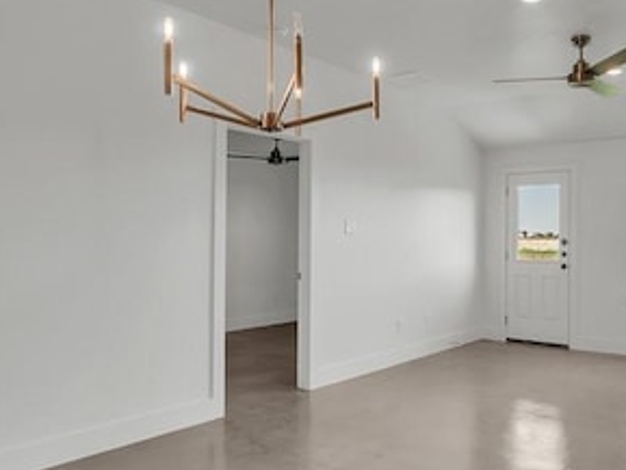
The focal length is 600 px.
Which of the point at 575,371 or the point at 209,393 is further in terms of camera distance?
the point at 575,371

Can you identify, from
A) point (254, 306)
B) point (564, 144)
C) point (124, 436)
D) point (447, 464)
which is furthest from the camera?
point (254, 306)

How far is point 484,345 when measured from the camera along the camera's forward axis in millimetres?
6915

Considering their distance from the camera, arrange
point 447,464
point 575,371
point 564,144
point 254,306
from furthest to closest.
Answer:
point 254,306
point 564,144
point 575,371
point 447,464

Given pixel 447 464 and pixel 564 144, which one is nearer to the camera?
pixel 447 464

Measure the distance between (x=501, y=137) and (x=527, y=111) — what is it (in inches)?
31.5

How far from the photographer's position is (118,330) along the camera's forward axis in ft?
13.0

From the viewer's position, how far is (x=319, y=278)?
204 inches

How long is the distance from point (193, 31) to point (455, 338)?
4.39 metres

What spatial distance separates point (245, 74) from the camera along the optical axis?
4621 mm

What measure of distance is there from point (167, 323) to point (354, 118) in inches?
97.1

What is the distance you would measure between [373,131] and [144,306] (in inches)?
107

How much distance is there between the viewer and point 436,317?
6.55 m

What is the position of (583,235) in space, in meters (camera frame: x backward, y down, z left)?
(-6.49, 0.00, -3.14)

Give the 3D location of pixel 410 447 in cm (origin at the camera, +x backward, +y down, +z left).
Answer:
(-363, 131, -62)

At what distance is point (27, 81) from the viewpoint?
3594mm

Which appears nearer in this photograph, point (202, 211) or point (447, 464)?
point (447, 464)

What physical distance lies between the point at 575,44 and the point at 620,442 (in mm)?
2842

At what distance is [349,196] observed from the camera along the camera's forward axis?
17.9 feet

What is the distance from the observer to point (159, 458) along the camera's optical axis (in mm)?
3693

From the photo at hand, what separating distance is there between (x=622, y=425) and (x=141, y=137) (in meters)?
3.70

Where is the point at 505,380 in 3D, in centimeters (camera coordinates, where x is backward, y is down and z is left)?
(-521, 132, -177)

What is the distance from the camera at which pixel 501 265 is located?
7197mm
